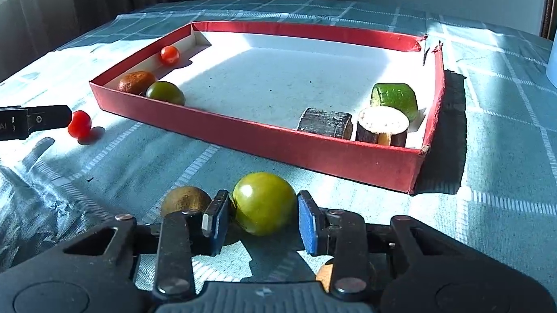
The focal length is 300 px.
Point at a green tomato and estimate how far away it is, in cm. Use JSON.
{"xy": [264, 202], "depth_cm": 14.5}
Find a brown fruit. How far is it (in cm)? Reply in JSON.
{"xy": [185, 200], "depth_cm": 15.8}
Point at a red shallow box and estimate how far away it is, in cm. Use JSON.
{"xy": [266, 135], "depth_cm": 19.4}
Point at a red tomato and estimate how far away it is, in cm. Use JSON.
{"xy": [78, 123], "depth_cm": 25.1}
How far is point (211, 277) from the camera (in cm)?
13.8
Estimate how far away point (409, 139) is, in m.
0.203
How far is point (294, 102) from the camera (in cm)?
26.9
